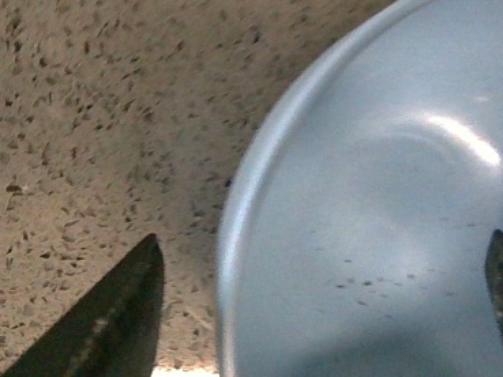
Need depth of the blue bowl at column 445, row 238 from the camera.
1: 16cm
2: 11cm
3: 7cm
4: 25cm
1
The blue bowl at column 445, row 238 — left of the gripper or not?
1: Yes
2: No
2
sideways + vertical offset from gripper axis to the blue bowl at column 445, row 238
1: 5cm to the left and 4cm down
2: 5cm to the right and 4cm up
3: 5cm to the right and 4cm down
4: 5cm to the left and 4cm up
3
